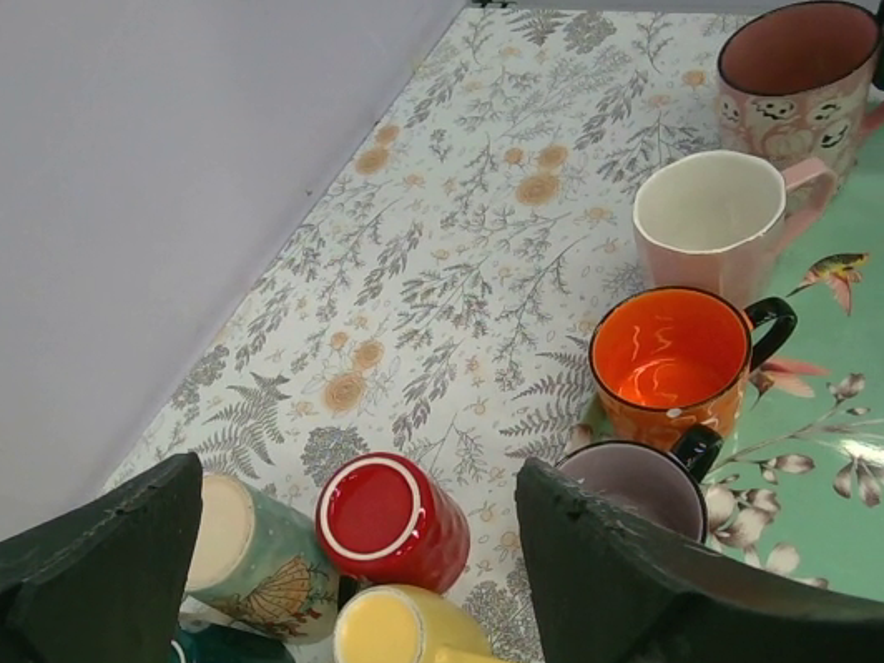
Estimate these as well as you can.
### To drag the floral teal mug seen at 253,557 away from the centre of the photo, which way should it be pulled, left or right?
left

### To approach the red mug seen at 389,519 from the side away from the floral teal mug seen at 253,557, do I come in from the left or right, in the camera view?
right

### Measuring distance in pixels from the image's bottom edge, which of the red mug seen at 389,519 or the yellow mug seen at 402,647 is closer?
the yellow mug

